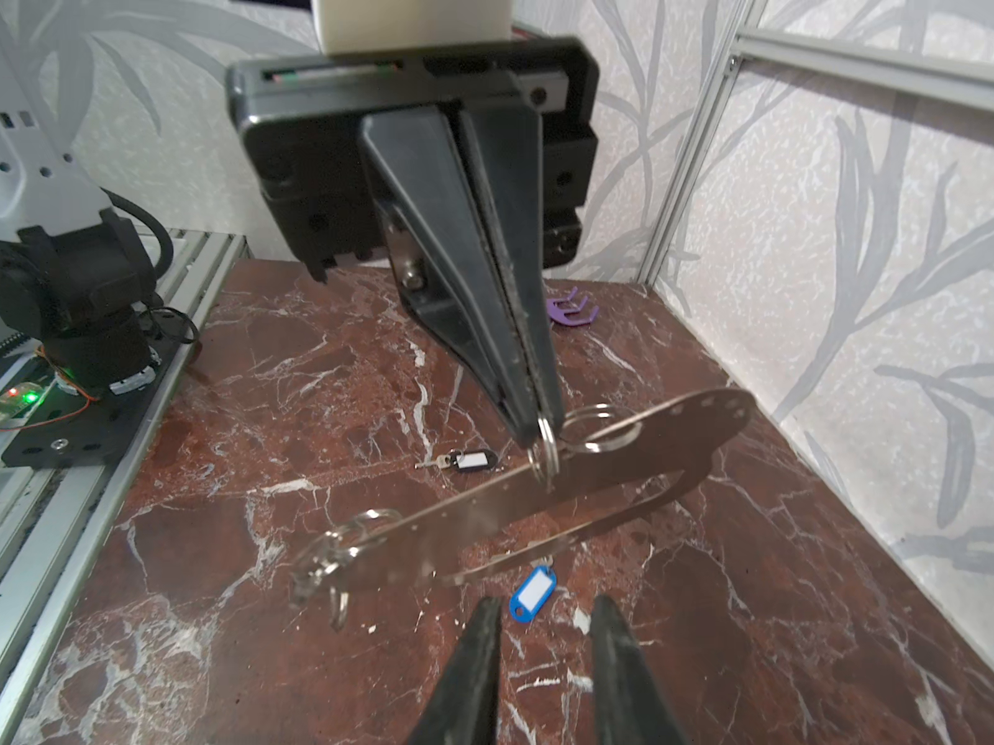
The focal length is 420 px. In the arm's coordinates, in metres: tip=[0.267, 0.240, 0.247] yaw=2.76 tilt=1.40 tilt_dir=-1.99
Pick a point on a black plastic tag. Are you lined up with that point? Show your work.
Black plastic tag: at (470, 460)
Spot straight below the gripper: below the picture
Gap right in the picture ≈ -0.018 m
Gap up in the picture ≈ 0.246 m
Picture right, in the arm's axes = (cos(yaw), sin(yaw)) = (cos(2.76), sin(2.76)) = (-0.928, 0.372)
Picture up, in the arm's axes = (-sin(yaw), cos(yaw)) = (-0.372, -0.928)
Move = gap right × picture right + gap up × picture up = -0.018 × (-0.928, 0.372) + 0.246 × (-0.372, -0.928) = (-0.075, -0.235) m
Goal = tip + move = (0.267, 0.240) + (-0.075, -0.235) = (0.192, 0.005) m
Length of the move = √((-0.075)² + (-0.235)²) = 0.247 m
Lined up (within 0.02 m)? 0.247 ≥ 0.02, so no
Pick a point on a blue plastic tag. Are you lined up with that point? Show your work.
Blue plastic tag: at (532, 595)
Spot straight below the gripper: below the picture
Gap right in the picture ≈ 0.048 m
Gap up in the picture ≈ 0.127 m
Picture right, in the arm's axes = (cos(yaw), sin(yaw)) = (cos(2.76), sin(2.76)) = (-0.928, 0.372)
Picture up, in the arm's axes = (-sin(yaw), cos(yaw)) = (-0.372, -0.928)
Move = gap right × picture right + gap up × picture up = 0.048 × (-0.928, 0.372) + 0.127 × (-0.372, -0.928) = (-0.092, -0.100) m
Goal = tip + move = (0.267, 0.240) + (-0.092, -0.100) = (0.175, 0.140) m
Length of the move = √((-0.092)² + (-0.100)²) = 0.136 m
Lined up (within 0.02 m)? 0.136 ≥ 0.02, so no
